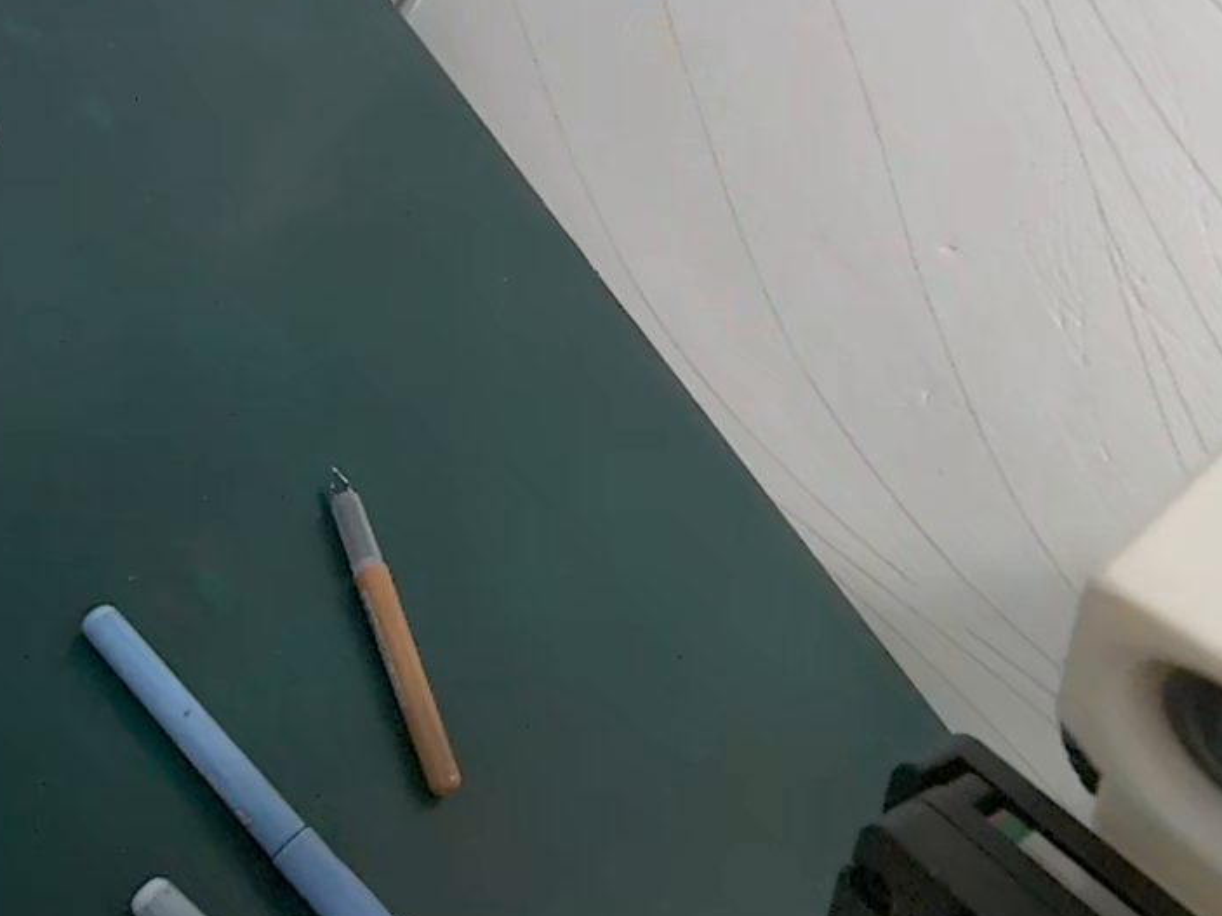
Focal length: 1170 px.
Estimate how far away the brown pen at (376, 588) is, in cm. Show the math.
True size ≈ 12.0 cm
Edges: (335, 471), (448, 792)
Size in pixels = sqrt((448 - 335)^2 + (792 - 471)^2) = 340 px
Depth = focal length * true size / size in pixels = 1170 * 12.0 / 340 = 41.3 cm
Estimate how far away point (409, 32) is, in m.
0.732
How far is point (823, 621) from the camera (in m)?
0.635
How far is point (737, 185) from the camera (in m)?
0.719
